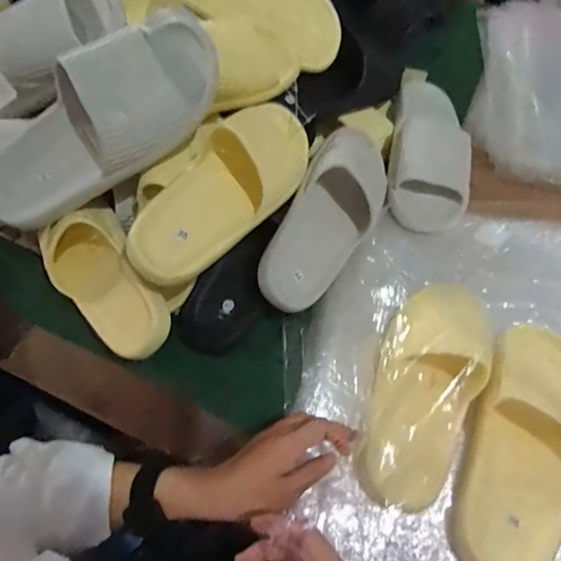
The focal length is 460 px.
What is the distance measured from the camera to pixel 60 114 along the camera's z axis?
0.468 m

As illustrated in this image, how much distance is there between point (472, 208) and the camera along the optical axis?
23.63 inches

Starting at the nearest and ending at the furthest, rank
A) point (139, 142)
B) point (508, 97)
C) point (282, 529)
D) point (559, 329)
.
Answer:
point (282, 529) < point (139, 142) < point (559, 329) < point (508, 97)

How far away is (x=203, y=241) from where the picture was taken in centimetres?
47.5

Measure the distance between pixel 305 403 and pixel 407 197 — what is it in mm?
289

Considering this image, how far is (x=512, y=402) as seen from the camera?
435 millimetres

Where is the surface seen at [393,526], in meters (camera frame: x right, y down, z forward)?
(0.107, 0.232, 0.431)

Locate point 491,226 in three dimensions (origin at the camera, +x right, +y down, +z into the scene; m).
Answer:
(0.269, -0.069, 0.581)

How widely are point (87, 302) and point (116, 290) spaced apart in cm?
3.9

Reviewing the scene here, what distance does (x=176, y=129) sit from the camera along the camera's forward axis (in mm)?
466

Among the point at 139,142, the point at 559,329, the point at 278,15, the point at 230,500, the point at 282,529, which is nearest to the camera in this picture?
the point at 282,529

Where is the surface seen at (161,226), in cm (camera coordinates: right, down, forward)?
(-12.0, -5.4, 46.1)

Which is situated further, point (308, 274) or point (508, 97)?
point (508, 97)

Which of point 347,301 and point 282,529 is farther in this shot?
point 347,301

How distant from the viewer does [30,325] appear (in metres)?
0.565

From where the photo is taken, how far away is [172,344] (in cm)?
54.5

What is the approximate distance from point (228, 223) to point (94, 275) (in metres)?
0.171

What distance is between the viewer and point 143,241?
0.451 m

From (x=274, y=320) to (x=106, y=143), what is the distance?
10.43 inches

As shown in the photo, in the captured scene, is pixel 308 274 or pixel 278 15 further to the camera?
pixel 278 15

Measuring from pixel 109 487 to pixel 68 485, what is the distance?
3.3cm

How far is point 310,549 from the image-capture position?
1.051 ft

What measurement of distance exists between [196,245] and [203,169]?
80 mm
